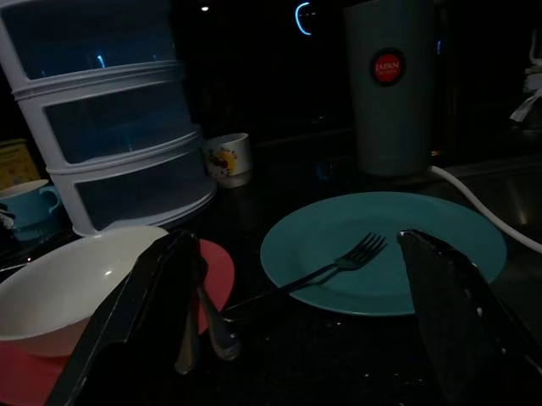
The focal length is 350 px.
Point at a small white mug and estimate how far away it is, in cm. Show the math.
Location: (229, 156)
Edge pixels: (207, 165), (251, 157)
Size in the image = √((251 − 207)² + (165 − 157)²) = 45 px
Actual size ≈ 7.7 cm
Depth = focal length × actual size ÷ size in the image = 350 × 7.7 ÷ 45 = 59.9 cm
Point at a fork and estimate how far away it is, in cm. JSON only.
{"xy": [371, 245], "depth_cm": 34.0}
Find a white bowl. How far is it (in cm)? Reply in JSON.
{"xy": [49, 299], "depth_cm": 31.2}
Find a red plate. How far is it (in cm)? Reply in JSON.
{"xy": [29, 376], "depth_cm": 24.0}
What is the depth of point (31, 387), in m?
0.229
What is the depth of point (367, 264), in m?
0.311
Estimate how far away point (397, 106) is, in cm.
47.1
